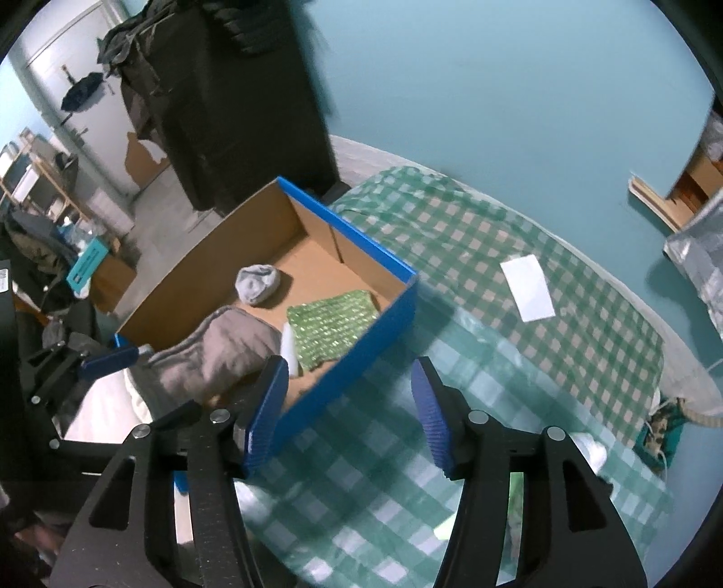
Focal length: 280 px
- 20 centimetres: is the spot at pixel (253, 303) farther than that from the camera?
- Yep.
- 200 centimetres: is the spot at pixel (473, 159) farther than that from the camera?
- Nope.
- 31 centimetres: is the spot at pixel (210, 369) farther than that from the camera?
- Nope.
